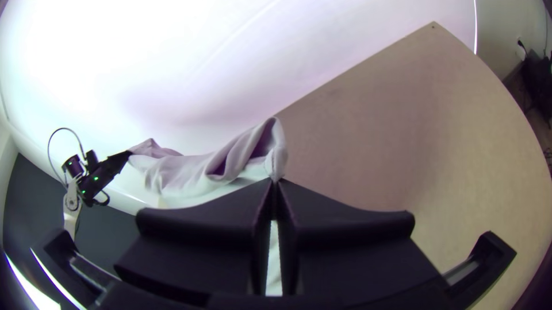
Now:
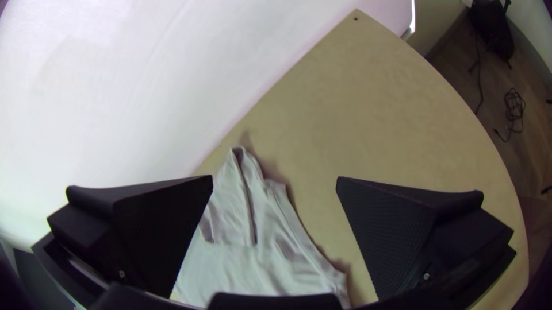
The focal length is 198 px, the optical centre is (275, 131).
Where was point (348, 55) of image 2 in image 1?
[425, 48]
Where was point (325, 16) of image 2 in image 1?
[409, 21]
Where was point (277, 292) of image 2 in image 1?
hidden
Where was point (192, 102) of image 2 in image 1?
[294, 51]
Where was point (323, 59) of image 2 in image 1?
[406, 48]
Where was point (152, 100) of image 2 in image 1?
[263, 33]
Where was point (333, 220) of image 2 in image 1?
[403, 169]
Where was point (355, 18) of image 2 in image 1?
[433, 27]
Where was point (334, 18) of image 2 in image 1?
[415, 25]
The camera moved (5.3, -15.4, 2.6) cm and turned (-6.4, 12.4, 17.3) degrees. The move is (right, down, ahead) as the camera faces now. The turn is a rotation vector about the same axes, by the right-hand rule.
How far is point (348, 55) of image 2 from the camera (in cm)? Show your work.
Match in image 1: (425, 48)
Lens distortion: too large to triangulate
Estimated depth ≈ 28.8 cm
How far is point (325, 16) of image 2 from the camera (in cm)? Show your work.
Match in image 1: (409, 21)
Lens distortion: too large to triangulate
Estimated depth ≈ 33.0 cm
